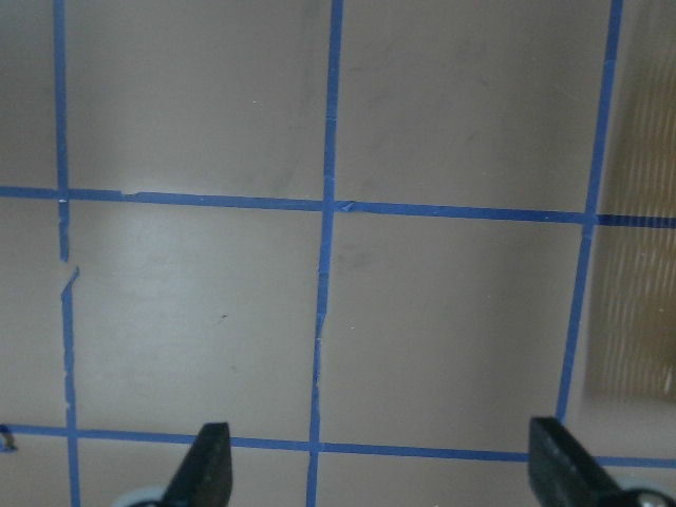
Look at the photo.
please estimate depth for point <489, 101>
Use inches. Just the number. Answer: 16.9
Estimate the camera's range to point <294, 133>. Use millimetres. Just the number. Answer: 438
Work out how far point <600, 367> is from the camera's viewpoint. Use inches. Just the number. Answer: 18.5
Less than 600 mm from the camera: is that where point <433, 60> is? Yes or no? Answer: yes
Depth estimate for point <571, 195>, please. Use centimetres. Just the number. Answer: 44.2
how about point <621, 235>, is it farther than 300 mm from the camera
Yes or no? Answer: yes
